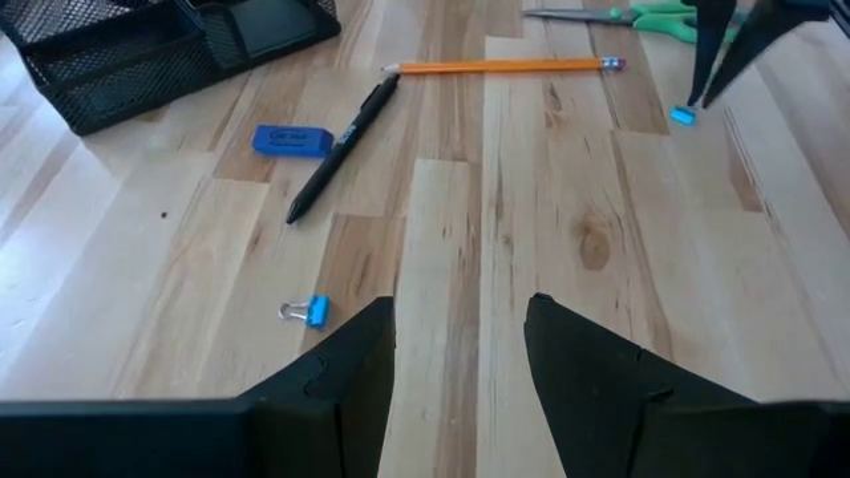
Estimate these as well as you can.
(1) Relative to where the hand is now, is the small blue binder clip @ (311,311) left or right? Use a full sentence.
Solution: Horizontally, the small blue binder clip @ (311,311) is offset from the gripper to the left.
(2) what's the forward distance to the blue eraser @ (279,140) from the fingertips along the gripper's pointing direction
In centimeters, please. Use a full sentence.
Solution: Depth-wise, along the approach, the blue eraser @ (279,140) lies in front of the fingers by 18.1 cm.
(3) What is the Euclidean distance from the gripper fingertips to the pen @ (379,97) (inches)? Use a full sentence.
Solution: The straight-line distance between the gripper tips and the pen @ (379,97) is 8.9 in.
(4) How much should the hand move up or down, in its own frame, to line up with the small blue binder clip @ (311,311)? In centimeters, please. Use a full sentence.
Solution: For the arm to point straight at the small blue binder clip @ (311,311), its up/down shift in the tool frame is 5.0 cm down.
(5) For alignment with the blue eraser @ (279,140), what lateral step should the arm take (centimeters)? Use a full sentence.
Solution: To be in line with the blue eraser @ (279,140), the fingertips should slide 10.5 cm to the left.
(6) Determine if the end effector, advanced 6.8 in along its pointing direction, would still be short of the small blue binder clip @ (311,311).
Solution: Nope.
